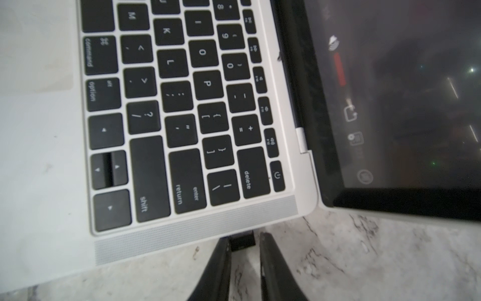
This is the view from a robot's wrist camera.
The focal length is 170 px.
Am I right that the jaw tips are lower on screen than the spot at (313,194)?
Yes

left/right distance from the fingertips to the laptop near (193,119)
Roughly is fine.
Left by 3 centimetres

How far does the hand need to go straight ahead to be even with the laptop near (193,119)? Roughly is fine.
Approximately 3 centimetres

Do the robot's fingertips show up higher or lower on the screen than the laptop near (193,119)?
Lower

